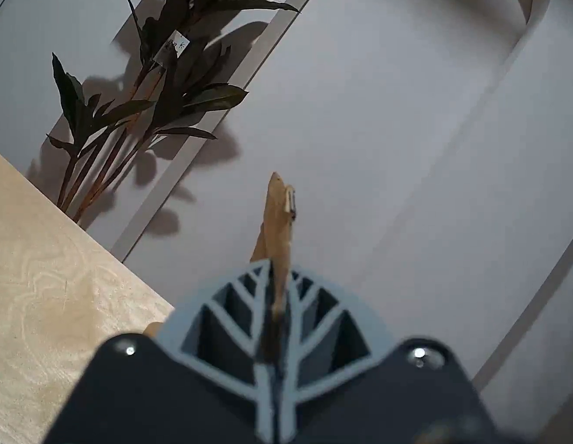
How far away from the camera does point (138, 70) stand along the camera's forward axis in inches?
59.99

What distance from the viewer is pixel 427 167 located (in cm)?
160.8

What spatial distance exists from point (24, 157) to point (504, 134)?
1.995m

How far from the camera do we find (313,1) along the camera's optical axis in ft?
5.293

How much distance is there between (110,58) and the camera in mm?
1536

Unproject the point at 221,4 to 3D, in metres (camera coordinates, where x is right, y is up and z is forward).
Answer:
(-0.219, 0.720, 1.317)

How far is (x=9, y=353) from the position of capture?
228 millimetres

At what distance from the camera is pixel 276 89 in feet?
5.447

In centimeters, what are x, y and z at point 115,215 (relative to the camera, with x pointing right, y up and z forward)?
(-64.7, 1.0, 158.8)

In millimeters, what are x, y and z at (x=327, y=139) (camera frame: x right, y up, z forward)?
(164, 312, 1648)

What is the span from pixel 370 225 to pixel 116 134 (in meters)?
1.010

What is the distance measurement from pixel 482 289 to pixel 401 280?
271 millimetres

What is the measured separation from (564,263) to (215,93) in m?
1.447

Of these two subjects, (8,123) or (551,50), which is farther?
(8,123)

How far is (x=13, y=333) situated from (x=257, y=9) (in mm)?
1469

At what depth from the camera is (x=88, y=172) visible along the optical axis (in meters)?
1.529

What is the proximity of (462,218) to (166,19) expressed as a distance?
118.6 cm

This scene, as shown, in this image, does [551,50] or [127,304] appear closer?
[127,304]

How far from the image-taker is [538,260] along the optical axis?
1397 mm

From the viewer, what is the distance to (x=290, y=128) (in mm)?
1664

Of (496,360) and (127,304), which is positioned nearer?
(127,304)

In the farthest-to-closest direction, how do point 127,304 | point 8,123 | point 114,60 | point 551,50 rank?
point 8,123 > point 114,60 > point 551,50 > point 127,304

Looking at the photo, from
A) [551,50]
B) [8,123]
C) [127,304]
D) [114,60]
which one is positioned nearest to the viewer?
[127,304]
